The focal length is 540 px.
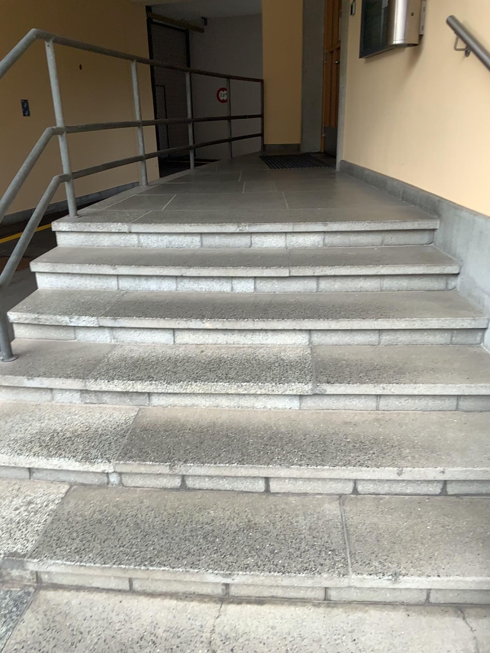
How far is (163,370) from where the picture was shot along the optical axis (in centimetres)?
222

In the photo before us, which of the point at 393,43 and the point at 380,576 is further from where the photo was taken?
the point at 393,43

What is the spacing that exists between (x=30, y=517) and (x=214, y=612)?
2.27 ft

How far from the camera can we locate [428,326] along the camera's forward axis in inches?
92.4

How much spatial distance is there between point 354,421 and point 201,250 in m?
1.27

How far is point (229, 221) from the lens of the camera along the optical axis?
9.55 ft

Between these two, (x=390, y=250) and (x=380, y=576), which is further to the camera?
(x=390, y=250)

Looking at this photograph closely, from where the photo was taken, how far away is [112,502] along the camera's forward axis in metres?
1.88

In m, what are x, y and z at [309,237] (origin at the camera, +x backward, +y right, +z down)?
(-2.83, 0.34, -0.43)

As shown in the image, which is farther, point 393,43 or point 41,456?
point 393,43

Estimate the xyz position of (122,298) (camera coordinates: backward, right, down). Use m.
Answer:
(-2.58, -0.58, -0.10)

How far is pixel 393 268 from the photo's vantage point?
2.65 m

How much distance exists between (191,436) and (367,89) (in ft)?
10.4

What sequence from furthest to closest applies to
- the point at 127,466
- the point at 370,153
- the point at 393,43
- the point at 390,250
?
the point at 370,153 > the point at 393,43 > the point at 390,250 > the point at 127,466

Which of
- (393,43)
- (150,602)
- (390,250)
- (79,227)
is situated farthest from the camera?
(393,43)

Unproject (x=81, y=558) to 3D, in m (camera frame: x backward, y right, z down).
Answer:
(-1.66, -0.50, 0.74)

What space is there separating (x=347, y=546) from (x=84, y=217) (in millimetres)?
2349

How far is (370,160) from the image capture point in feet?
13.3

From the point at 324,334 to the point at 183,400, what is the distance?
0.68 meters

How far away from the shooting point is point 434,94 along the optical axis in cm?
285

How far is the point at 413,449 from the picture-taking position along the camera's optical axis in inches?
75.6

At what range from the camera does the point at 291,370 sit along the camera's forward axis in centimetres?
219

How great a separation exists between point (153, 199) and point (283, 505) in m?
2.41
